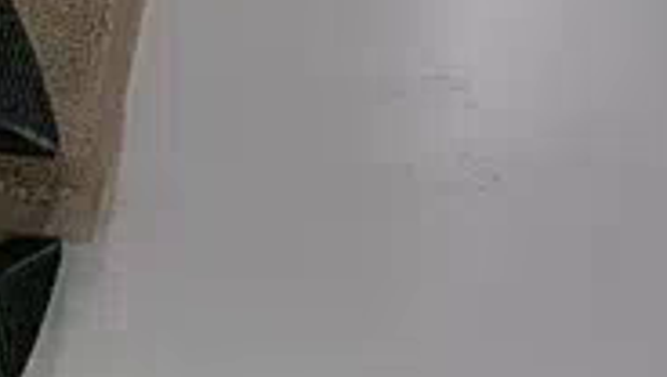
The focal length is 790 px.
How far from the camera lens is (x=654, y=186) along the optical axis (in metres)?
0.338

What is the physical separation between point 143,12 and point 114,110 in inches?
1.27

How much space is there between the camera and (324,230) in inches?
9.95

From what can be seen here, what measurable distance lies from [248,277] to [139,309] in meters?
0.034

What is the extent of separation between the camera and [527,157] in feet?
0.994

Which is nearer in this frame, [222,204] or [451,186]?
[222,204]

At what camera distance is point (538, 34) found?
1.047 feet

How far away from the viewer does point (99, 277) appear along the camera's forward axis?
0.714ft

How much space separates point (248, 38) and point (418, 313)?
0.350 ft

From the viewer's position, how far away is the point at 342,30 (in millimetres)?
271

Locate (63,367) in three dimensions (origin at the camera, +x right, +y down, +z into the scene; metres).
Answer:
(-0.072, 0.048, 0.209)

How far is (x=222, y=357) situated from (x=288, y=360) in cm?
2.1

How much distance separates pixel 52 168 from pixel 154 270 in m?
0.040

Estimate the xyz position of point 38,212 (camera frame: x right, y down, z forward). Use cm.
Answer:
(-8.3, 0.7, 22.0)

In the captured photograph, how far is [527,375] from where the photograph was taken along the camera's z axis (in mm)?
282

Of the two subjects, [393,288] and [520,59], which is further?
[520,59]

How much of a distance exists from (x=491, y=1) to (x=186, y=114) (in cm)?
13.8

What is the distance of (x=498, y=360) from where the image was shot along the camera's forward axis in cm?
27.7

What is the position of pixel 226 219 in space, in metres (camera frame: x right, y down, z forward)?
(-0.032, 0.009, 0.238)

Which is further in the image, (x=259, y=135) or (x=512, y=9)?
(x=512, y=9)

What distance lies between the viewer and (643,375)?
31.3cm
